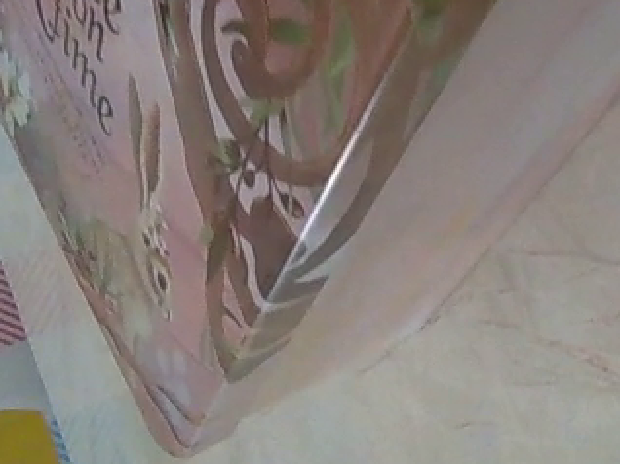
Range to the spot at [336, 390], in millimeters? ~308 millimeters
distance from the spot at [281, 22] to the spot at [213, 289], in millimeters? ~65 millimeters
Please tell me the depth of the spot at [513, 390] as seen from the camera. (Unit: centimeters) ~22.1 centimeters
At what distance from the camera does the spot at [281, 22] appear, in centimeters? ~11.2 centimeters
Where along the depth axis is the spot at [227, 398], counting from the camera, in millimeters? ~177 millimeters
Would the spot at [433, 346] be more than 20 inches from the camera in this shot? no
